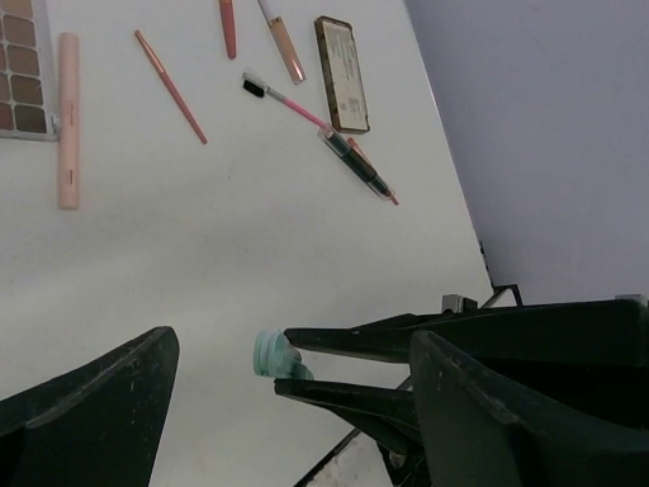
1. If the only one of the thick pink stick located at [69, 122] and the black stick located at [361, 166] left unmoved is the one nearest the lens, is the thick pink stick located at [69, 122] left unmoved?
Yes
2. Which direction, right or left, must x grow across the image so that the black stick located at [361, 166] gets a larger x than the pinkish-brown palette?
Right
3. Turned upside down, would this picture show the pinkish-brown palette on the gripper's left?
No
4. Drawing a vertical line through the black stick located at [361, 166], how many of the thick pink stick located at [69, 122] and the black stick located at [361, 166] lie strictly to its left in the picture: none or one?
One
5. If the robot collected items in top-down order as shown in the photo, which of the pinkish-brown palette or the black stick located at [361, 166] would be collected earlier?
The pinkish-brown palette
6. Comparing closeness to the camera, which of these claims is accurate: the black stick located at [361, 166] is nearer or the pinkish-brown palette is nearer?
The pinkish-brown palette is nearer
